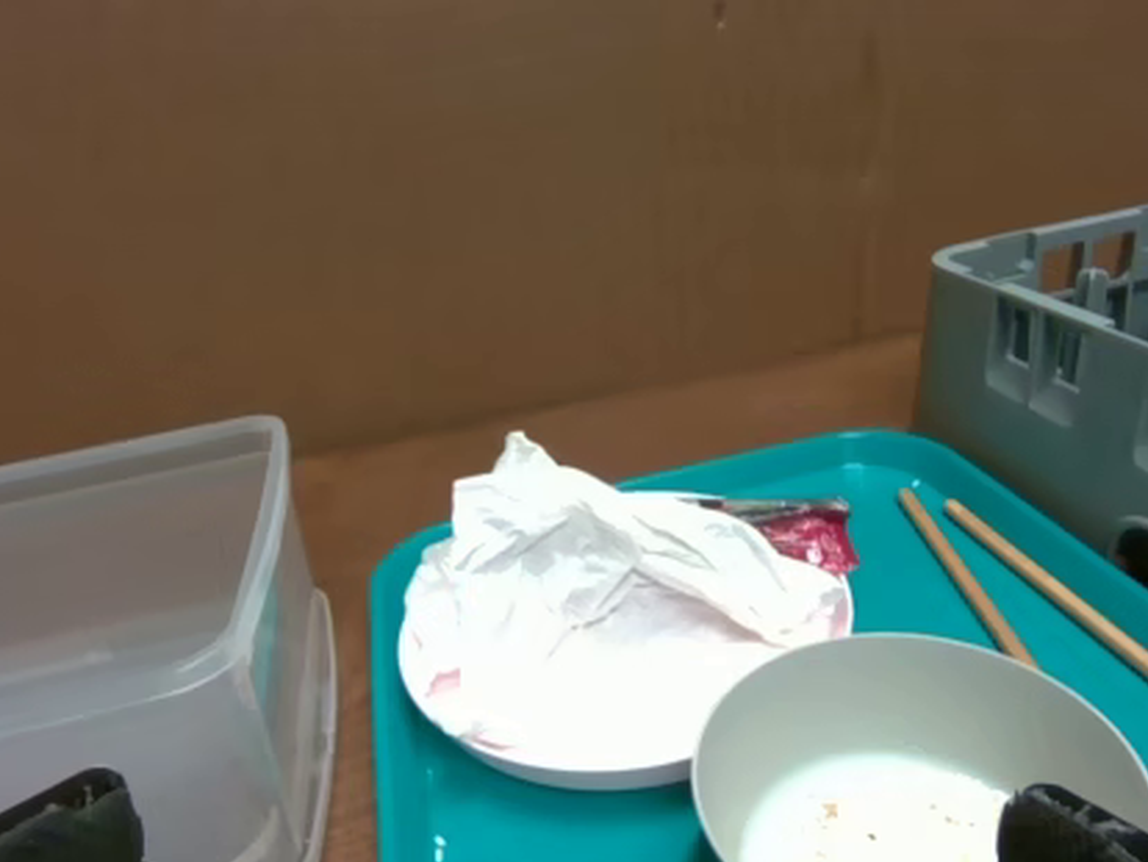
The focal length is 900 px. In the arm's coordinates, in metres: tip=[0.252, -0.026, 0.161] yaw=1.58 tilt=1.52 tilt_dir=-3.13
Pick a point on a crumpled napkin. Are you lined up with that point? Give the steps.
Crumpled napkin: pixel (600, 558)
Where the gripper would land if lowered vertically: below the picture
Error right in the picture: about -0.003 m
Error up in the picture: about 0.218 m
Picture right, in the arm's axes = (cos(yaw), sin(yaw)) = (cos(1.58), sin(1.58)) = (-0.009, 1.000)
Picture up, in the arm's axes = (-sin(yaw), cos(yaw)) = (-1.000, -0.009)
Move = error right * picture right + error up * picture up = -0.003 * (-0.009, 1.000) + 0.218 * (-1.000, -0.009) = (-0.218, -0.005) m
Target = tip + move = (0.252, -0.026) + (-0.218, -0.005) = (0.034, -0.031) m
Distance to move = sqrt((-0.218)^2 + (-0.005)^2) = 0.218 m
Lined up (within 0.02 m)? 0.218 >= 0.02, so no
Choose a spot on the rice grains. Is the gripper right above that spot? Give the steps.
Rice grains: pixel (905, 843)
Where the gripper would land if lowered vertically: below the picture
Error right in the picture: about 0.081 m
Error up in the picture: about 0.119 m
Picture right, in the arm's axes = (cos(yaw), sin(yaw)) = (cos(1.58), sin(1.58)) = (-0.009, 1.000)
Picture up, in the arm's axes = (-sin(yaw), cos(yaw)) = (-1.000, -0.009)
Move = error right * picture right + error up * picture up = 0.081 * (-0.009, 1.000) + 0.119 * (-1.000, -0.009) = (-0.120, 0.080) m
Target = tip + move = (0.252, -0.026) + (-0.120, 0.080) = (0.132, 0.054) m
Distance to move = sqrt((-0.120)^2 + 0.080^2) = 0.144 m
Lined up (within 0.02 m)? 0.144 >= 0.02, so no
